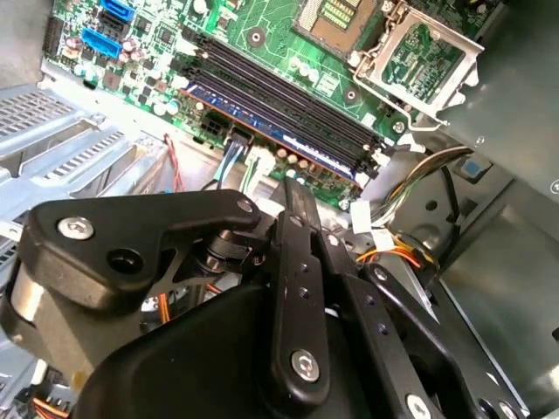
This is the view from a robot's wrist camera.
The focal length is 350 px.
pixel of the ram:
(x=276, y=132)
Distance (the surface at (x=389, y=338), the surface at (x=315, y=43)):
201 mm
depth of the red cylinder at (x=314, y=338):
no red cylinder visible
